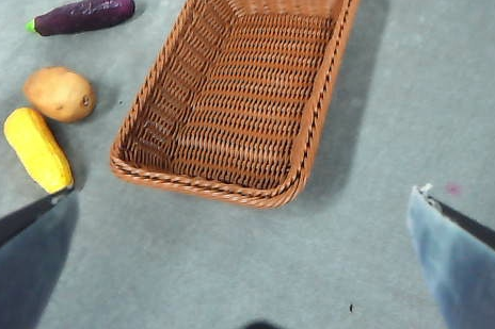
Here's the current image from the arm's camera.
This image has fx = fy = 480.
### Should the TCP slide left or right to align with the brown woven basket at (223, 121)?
Left!

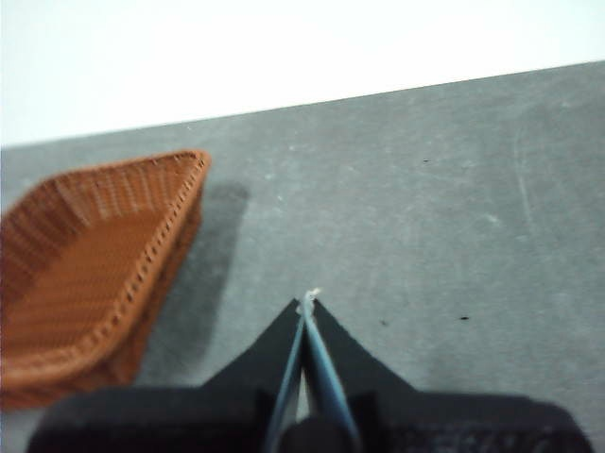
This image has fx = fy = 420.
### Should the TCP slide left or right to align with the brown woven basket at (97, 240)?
Left!

